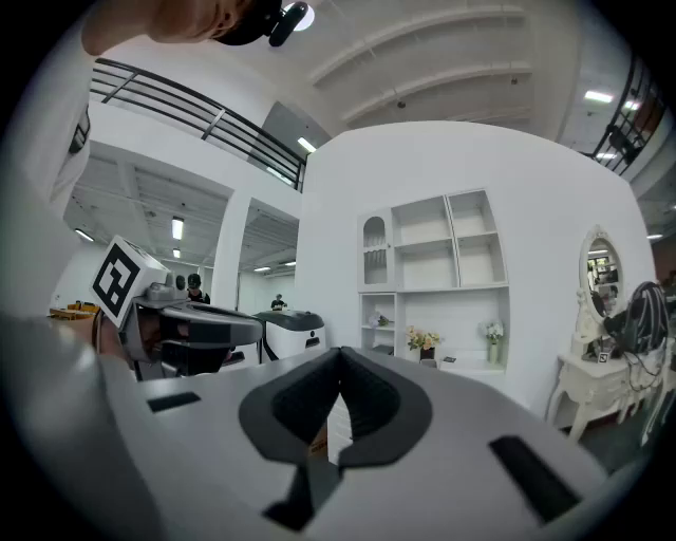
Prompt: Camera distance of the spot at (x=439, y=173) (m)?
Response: Around 1.16 m

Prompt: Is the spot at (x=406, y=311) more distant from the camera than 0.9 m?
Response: Yep

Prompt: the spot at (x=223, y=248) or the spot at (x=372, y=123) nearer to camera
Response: The spot at (x=223, y=248)

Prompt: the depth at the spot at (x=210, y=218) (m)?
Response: Around 2.42 m

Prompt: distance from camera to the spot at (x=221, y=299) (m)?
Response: Around 1.40 m

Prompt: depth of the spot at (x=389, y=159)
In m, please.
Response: Around 1.50 m

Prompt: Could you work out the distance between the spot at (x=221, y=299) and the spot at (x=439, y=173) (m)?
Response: Around 2.42 m

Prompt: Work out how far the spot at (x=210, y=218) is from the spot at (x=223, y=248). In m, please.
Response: Around 1.68 m

